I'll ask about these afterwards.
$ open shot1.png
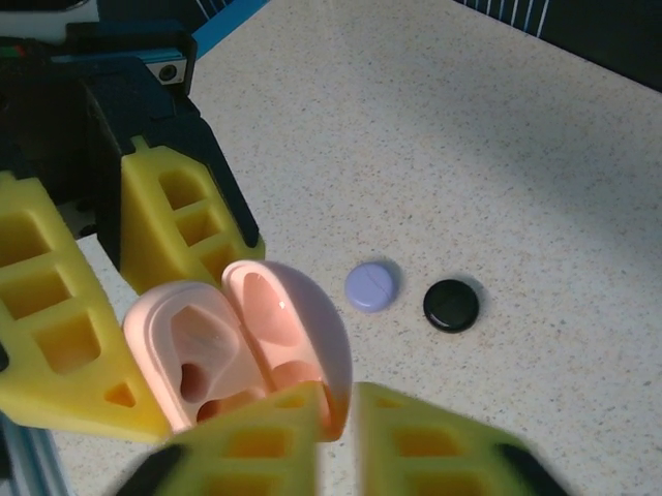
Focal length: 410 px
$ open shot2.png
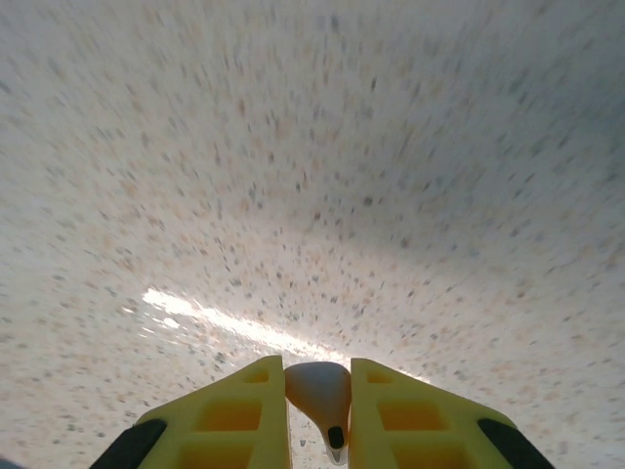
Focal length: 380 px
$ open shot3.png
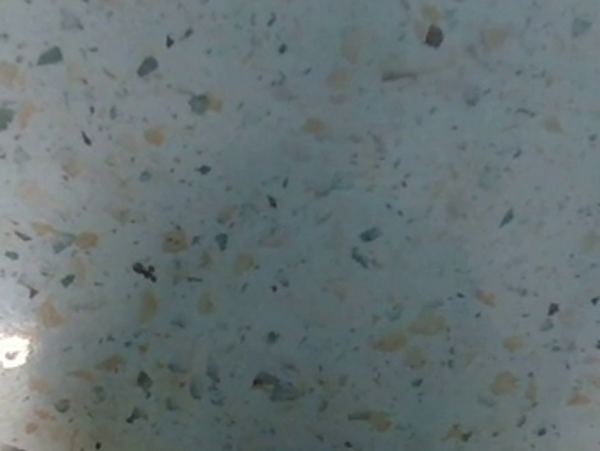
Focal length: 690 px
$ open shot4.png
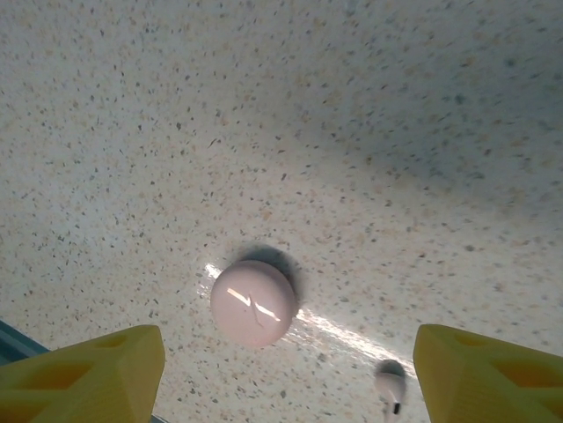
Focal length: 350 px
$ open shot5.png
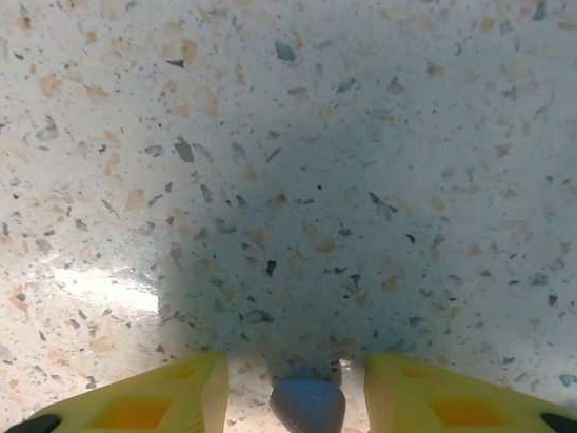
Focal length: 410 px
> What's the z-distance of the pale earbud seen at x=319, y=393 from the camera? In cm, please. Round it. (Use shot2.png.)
About 9 centimetres
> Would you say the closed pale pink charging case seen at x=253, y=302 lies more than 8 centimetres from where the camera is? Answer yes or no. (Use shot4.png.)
Yes
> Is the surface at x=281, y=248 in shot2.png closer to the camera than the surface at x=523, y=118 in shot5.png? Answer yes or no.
No
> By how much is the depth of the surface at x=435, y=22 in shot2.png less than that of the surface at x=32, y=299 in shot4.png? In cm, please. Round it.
10 centimetres
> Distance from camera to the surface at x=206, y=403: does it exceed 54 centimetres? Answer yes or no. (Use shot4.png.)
No
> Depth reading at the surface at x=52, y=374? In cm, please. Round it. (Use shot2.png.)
About 19 centimetres
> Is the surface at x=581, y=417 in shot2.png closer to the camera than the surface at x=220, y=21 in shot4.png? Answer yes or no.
Yes
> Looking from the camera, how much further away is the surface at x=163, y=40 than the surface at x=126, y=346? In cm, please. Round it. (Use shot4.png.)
About 13 centimetres
